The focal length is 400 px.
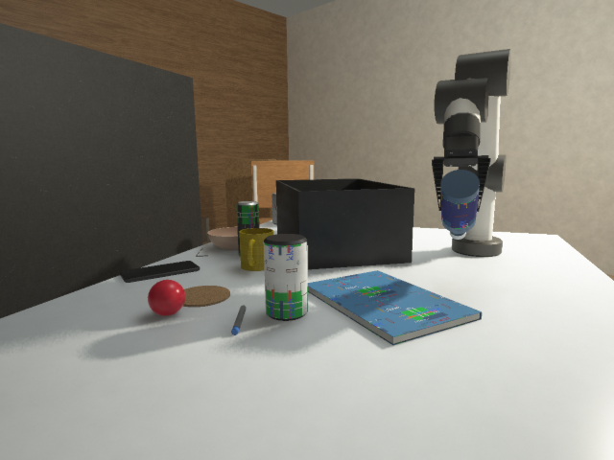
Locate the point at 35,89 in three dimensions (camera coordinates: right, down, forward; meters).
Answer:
(-0.667, -0.345, 0.969)

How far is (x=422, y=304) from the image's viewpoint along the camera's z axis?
0.620m

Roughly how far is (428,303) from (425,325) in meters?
0.086

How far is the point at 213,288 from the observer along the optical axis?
0.726 m

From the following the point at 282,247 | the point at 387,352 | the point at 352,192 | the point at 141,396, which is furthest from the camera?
the point at 352,192

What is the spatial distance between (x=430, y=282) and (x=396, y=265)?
0.399ft

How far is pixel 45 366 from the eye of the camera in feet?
1.542

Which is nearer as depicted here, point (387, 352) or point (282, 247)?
point (387, 352)

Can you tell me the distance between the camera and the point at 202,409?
388mm

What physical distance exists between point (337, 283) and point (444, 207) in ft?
0.757

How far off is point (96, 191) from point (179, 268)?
19.77 inches

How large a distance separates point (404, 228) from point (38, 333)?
0.695 metres

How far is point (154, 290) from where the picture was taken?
1.948 ft

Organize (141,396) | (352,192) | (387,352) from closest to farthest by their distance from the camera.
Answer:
(141,396), (387,352), (352,192)

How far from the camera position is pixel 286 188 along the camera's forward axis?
986mm

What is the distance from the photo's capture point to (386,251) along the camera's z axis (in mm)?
884

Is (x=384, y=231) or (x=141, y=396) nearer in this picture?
(x=141, y=396)

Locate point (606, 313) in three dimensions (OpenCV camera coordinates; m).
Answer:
(0.461, 0.129, 0.608)

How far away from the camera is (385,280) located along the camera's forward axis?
74.0 centimetres

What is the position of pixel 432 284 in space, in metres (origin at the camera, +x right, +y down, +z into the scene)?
(0.239, 0.103, 0.753)

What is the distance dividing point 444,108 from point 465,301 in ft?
1.314

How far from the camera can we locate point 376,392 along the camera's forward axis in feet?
1.355
